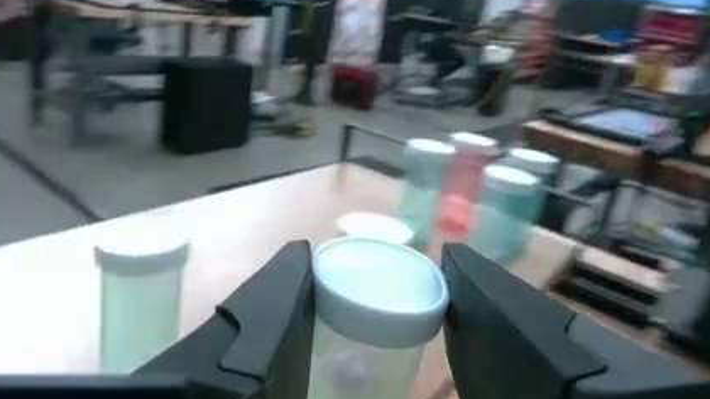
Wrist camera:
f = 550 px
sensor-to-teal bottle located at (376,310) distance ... 9 cm
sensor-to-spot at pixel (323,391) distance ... 10 cm
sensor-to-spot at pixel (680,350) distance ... 55 cm
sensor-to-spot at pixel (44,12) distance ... 320 cm
